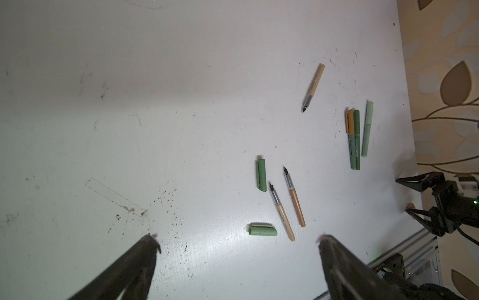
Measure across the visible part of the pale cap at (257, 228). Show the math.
Actual size ≈ 5.9 cm
Edges: (246, 228), (276, 229)
Size in pixels = √((276 − 246)² + (229 − 228)²) = 30 px
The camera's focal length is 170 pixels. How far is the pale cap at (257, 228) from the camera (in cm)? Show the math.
Distance = focal length × actual size ÷ size in pixels = 170 × 5.9 ÷ 30 = 33.4 cm
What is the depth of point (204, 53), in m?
0.29
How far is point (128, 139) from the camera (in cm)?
24.7
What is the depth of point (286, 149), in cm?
34.9
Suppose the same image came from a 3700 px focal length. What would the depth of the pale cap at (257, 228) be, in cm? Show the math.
Distance = focal length × actual size ÷ size in pixels = 3700 × 5.9 ÷ 30 = 727.7 cm
